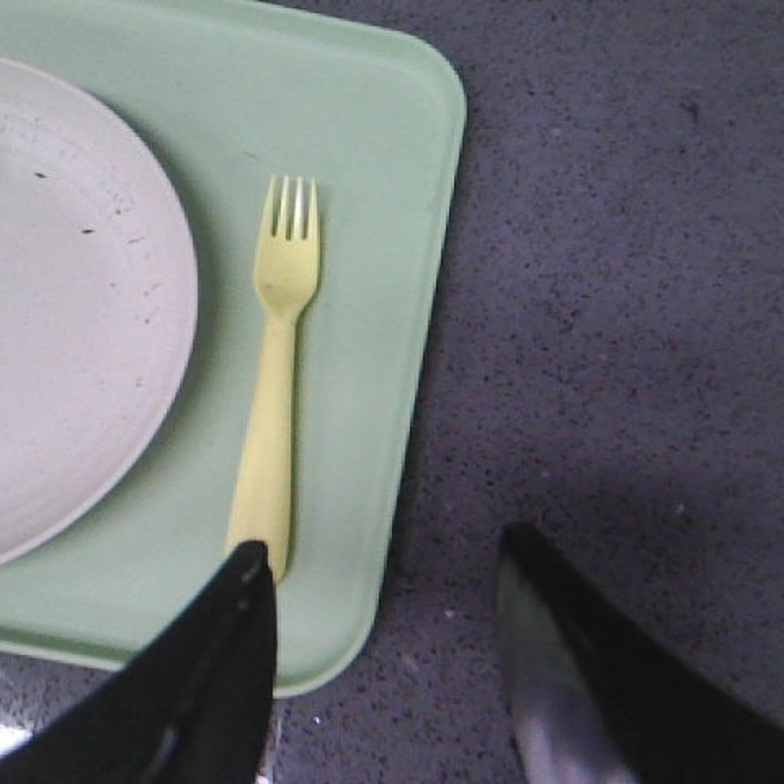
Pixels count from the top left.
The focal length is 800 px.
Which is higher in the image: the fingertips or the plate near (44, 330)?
the plate near (44, 330)

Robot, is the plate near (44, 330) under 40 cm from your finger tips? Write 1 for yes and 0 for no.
1

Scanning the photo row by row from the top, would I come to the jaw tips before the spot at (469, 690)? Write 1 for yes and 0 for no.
1

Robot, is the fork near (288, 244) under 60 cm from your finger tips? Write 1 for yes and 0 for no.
1

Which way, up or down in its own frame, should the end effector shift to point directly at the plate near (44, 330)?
down

